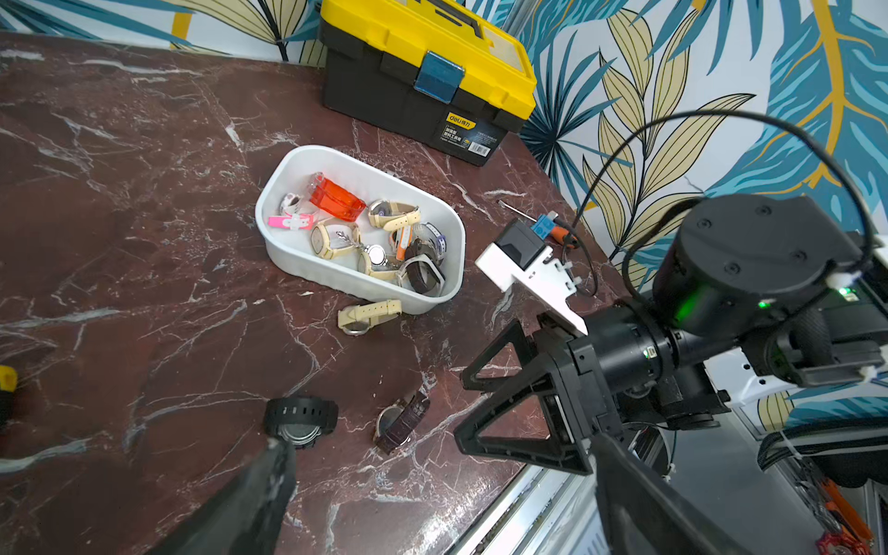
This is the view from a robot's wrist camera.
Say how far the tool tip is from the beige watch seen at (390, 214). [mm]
400 mm

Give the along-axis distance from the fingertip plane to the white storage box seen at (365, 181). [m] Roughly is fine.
0.38 m

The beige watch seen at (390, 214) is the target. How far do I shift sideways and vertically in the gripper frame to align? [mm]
79 mm to the left, 44 mm down

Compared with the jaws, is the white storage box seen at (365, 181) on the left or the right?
left

